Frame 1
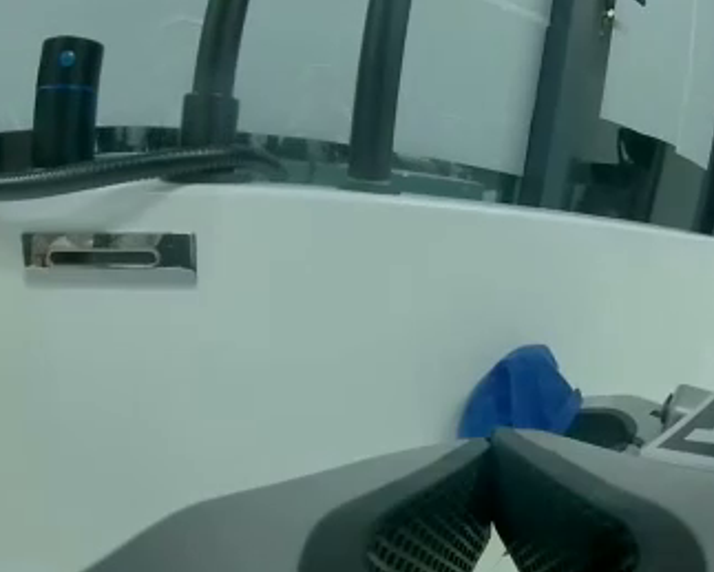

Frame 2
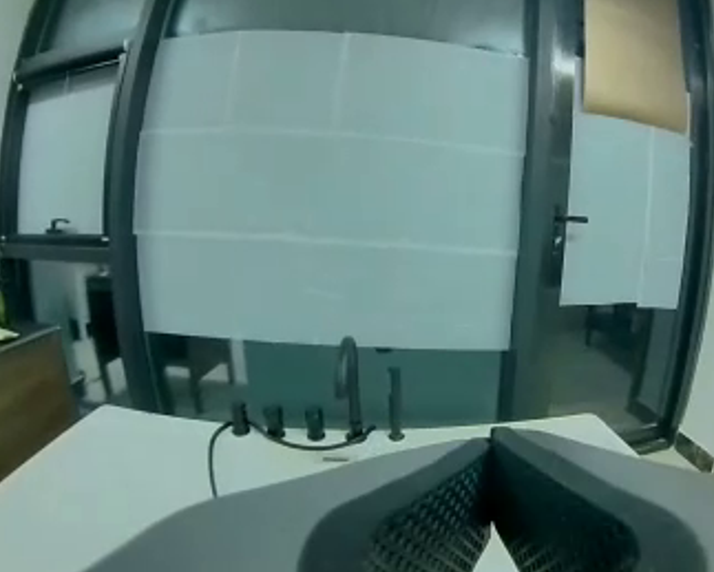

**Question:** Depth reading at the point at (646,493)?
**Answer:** 1.9 inches

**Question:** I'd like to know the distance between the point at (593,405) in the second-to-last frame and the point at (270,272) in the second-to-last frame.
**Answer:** 8.6 inches

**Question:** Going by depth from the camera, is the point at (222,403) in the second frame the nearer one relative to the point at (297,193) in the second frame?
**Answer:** No

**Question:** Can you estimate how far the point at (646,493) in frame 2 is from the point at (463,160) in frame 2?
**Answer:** 46.9 inches

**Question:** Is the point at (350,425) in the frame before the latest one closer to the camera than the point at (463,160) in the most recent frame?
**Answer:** Yes

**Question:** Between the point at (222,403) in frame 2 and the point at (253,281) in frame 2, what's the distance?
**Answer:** 21.6 inches

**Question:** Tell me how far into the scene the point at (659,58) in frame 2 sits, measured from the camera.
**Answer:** 32.9 inches

